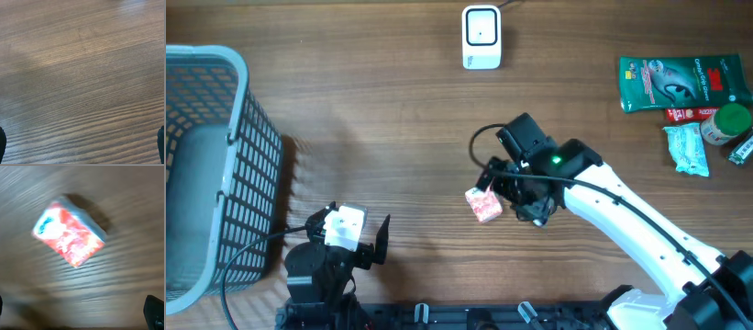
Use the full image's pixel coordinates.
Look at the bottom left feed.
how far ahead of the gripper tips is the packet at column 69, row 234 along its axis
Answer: 70 millimeters
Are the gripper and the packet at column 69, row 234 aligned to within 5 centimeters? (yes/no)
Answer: Yes
